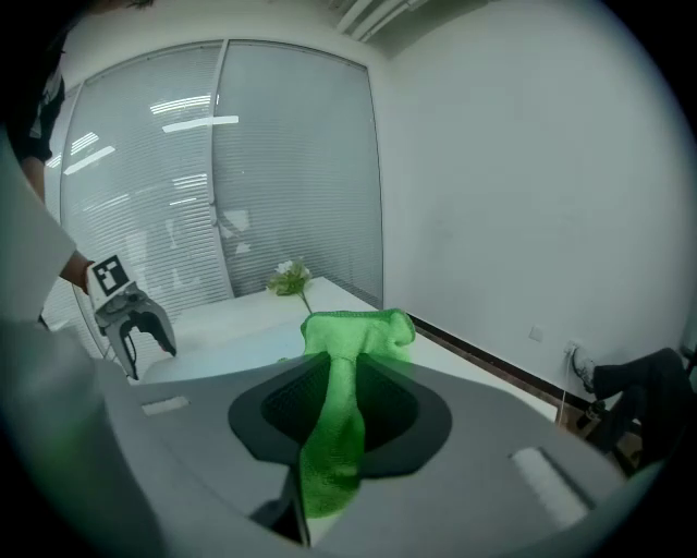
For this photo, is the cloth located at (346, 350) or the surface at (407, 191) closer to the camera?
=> cloth located at (346, 350)
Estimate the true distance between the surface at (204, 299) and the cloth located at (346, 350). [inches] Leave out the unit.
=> 37.9
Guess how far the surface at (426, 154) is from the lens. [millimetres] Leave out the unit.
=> 853
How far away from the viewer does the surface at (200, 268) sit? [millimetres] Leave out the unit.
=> 668
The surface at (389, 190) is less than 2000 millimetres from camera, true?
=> yes
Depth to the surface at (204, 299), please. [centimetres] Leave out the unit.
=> 70.1
